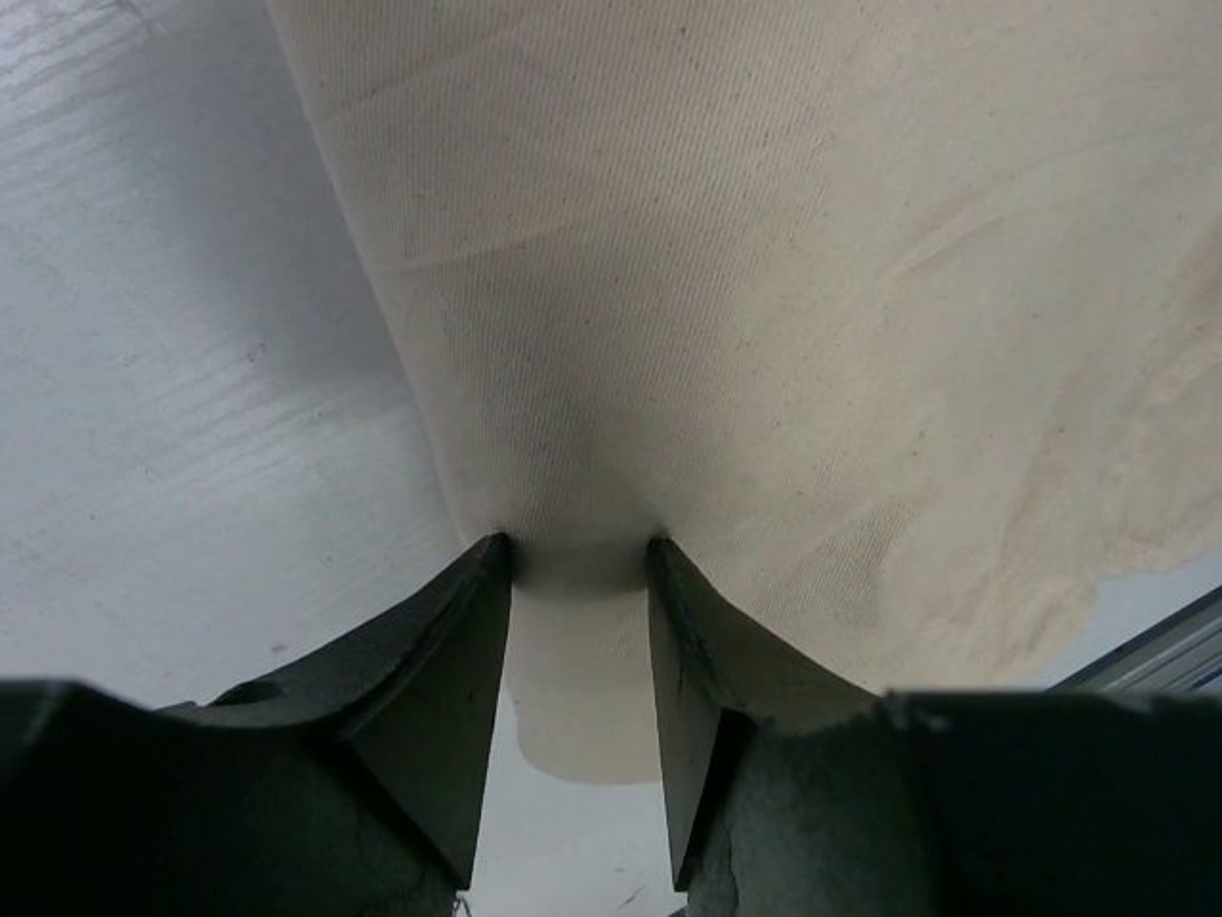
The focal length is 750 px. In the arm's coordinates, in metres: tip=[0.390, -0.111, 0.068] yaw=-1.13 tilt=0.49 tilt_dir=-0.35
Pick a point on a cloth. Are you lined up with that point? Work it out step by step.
Cloth: at (829, 295)
Where the gripper would land: (547, 489)
Error right in the picture ≈ 0.071 m
Error up in the picture ≈ 0.035 m
Picture right, in the arm's axes = (cos(yaw), sin(yaw)) = (cos(-1.13), sin(-1.13)) = (0.427, -0.904)
Picture up, in the arm's axes = (-sin(yaw), cos(yaw)) = (0.904, 0.427)
Move = error right * picture right + error up * picture up = 0.071 * (0.427, -0.904) + 0.035 * (0.904, 0.427) = (0.062, -0.049) m
New position = tip + move = (0.390, -0.111) + (0.062, -0.049) = (0.452, -0.160) m
Distance to move = sqrt(0.062^2 + (-0.049)^2) = 0.079 m
Lined up (within 0.02 m)? 0.079 >= 0.02, so no
